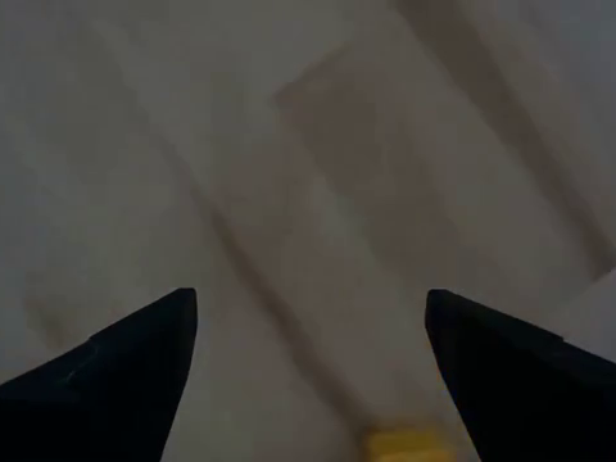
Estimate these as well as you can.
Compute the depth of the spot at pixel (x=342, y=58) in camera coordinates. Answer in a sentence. Relative to the camera, the spot at pixel (x=342, y=58) sits at a depth of 18cm.
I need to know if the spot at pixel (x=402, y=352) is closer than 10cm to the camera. no
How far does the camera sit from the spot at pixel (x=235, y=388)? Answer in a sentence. In camera coordinates, the spot at pixel (x=235, y=388) has a depth of 18cm.
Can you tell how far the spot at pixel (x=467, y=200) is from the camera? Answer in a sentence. Along the camera's viewing axis, the spot at pixel (x=467, y=200) is 19cm out.
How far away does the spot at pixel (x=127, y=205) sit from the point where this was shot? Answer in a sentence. The range from the camera to the spot at pixel (x=127, y=205) is 18cm.
